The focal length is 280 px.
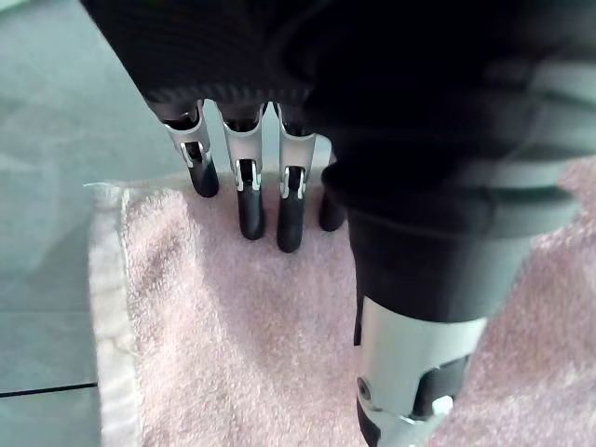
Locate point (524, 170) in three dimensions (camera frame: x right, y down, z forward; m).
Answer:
(0.040, -0.011, 0.050)

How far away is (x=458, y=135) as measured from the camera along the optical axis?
0.048 m

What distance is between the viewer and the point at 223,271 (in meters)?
0.150

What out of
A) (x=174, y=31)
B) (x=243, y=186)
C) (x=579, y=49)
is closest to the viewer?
(x=579, y=49)

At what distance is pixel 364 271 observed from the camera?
0.065 meters

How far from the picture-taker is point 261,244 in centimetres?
15.3

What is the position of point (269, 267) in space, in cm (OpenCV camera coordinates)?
(-1.9, 1.8, 15.1)

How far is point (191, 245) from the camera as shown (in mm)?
152

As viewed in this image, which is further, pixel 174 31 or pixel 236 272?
pixel 236 272

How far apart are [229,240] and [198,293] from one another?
0.032m

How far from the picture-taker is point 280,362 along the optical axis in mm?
137

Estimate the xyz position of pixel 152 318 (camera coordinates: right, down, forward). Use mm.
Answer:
(-80, 44, 146)

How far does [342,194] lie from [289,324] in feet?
0.325

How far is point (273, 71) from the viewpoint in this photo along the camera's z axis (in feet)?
0.202

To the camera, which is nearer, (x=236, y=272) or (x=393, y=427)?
(x=393, y=427)

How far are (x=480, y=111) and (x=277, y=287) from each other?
0.395 feet

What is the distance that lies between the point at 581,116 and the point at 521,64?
0.017m

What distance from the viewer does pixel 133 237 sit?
0.152 meters

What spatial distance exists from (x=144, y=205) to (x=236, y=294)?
0.070 m

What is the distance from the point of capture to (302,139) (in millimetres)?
114

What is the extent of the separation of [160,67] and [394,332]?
85mm

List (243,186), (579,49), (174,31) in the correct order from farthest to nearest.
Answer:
(243,186)
(174,31)
(579,49)

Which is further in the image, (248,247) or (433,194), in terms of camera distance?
(248,247)
